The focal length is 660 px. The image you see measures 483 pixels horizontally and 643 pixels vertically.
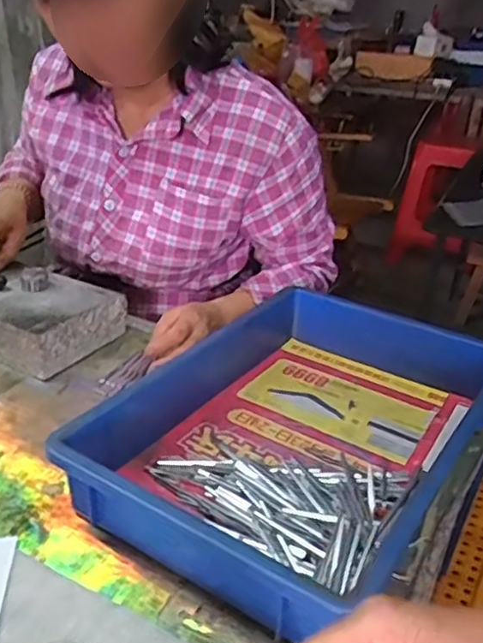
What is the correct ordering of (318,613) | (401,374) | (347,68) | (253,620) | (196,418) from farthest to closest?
(347,68) > (401,374) > (196,418) > (253,620) > (318,613)

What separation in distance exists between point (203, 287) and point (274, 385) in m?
0.261

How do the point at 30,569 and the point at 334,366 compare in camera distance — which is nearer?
the point at 30,569

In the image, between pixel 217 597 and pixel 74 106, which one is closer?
pixel 217 597

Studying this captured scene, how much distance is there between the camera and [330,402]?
741mm

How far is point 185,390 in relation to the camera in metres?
0.705

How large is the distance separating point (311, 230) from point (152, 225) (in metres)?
0.214

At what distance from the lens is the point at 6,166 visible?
101.0 centimetres

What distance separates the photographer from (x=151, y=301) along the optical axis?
96.3 centimetres

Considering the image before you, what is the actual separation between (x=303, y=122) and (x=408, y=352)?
30.5 centimetres

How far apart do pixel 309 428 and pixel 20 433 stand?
297 mm

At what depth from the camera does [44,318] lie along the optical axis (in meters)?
0.779

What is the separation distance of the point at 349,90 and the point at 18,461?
7.449 ft

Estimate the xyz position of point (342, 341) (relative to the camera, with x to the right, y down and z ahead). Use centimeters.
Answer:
(12.5, 2.4, 82.5)

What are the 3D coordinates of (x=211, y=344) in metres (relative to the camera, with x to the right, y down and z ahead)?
(-0.033, 0.026, 0.736)

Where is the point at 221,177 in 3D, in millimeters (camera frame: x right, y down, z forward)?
(-25, -181, 833)

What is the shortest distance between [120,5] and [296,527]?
22.25 inches

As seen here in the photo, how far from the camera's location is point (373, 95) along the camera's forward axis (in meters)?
2.582

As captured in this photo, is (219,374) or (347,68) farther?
(347,68)

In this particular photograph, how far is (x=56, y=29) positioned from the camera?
702 mm

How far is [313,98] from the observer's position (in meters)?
2.487

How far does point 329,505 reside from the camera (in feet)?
1.852

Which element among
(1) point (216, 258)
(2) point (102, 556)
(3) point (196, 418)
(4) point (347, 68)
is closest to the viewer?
(2) point (102, 556)
